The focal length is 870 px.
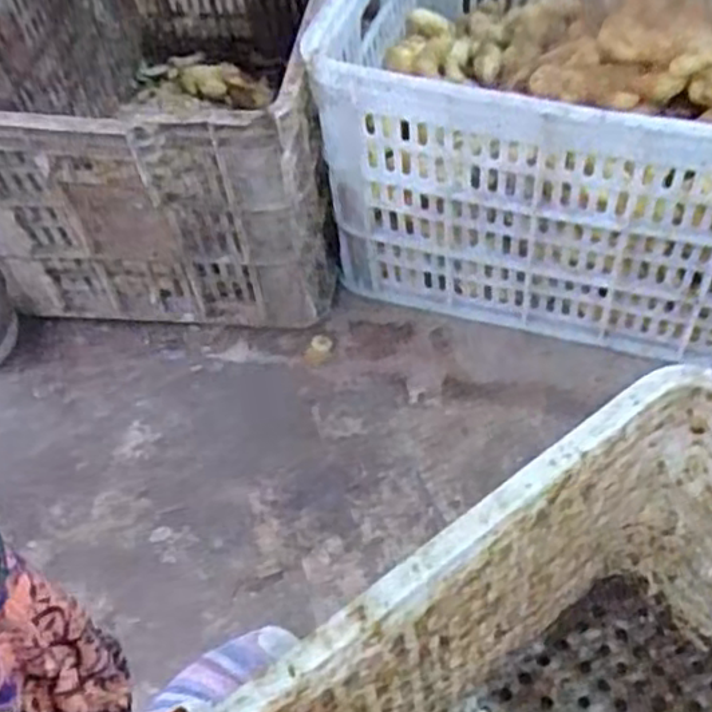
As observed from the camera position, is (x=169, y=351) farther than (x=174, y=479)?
Yes

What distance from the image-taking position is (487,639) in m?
0.591

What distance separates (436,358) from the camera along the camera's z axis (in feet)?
2.929

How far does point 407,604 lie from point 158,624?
35.9cm

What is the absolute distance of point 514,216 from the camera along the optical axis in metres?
0.796

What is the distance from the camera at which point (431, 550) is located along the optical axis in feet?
1.491

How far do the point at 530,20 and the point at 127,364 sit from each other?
1.822 ft

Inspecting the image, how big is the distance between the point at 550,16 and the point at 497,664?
2.190ft

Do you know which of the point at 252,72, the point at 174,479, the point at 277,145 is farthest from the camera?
the point at 252,72

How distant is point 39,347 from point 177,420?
17.7 centimetres

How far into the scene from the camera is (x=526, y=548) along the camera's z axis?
0.523 meters

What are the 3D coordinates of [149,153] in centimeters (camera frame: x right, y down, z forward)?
(-16.9, -16.6, 74.3)

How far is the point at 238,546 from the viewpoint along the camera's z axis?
77.7 centimetres

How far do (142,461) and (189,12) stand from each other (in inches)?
26.30

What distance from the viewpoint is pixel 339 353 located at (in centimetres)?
91.2

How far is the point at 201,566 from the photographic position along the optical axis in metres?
0.767

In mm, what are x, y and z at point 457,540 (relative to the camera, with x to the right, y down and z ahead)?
(54, 99, 457)

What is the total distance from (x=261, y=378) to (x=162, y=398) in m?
0.100

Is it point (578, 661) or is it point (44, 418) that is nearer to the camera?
point (578, 661)

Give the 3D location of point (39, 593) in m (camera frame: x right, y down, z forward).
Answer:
(-0.163, 0.124, 0.457)

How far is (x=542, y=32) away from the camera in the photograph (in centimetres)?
92.2

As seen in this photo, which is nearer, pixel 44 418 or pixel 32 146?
pixel 32 146

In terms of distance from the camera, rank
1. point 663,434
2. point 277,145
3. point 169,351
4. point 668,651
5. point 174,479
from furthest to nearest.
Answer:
1. point 169,351
2. point 174,479
3. point 277,145
4. point 668,651
5. point 663,434
